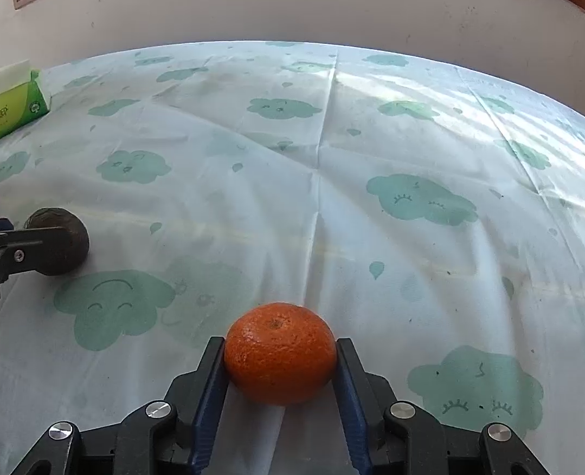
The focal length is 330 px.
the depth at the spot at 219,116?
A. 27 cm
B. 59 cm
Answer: A. 27 cm
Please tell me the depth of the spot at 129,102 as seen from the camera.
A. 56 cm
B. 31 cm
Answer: B. 31 cm
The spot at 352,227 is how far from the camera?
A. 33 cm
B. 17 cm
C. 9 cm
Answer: B. 17 cm
